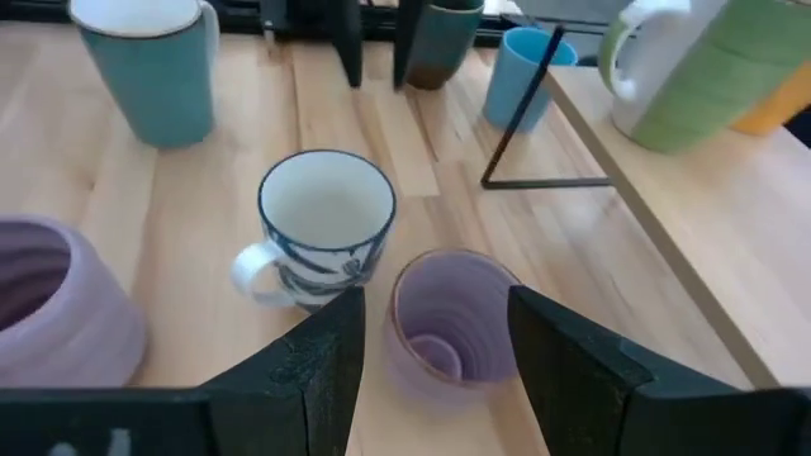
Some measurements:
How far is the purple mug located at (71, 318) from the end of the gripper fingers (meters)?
0.195 m
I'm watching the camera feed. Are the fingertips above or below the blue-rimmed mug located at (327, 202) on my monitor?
Below
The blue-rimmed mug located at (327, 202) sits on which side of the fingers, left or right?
Left
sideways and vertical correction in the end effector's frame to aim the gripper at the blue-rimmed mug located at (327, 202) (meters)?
0.066 m left, 0.030 m down
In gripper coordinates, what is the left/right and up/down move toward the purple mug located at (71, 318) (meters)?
0.172 m left, 0.054 m down
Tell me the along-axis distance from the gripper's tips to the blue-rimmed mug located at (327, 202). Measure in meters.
0.193 m
